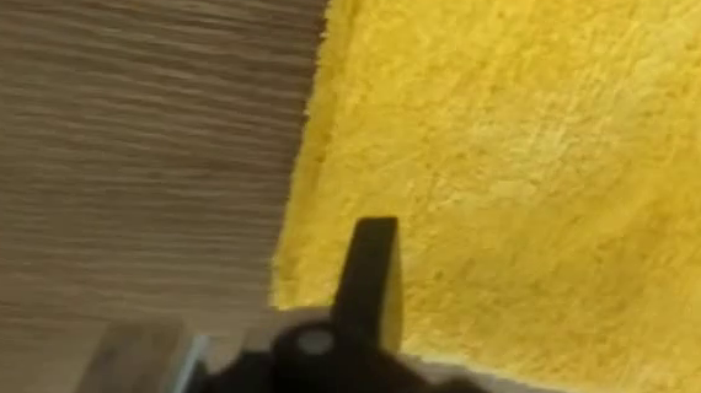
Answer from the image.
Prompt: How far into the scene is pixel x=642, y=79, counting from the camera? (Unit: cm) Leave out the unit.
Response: 22.7

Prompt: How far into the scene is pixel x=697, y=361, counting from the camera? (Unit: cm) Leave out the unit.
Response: 25.3

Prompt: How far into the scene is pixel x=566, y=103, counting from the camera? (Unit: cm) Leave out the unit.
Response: 23.2

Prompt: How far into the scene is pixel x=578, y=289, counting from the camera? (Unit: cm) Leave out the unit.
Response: 25.2

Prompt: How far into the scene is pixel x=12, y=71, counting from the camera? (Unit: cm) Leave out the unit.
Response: 24.9

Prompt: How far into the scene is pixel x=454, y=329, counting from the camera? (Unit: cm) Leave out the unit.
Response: 26.1

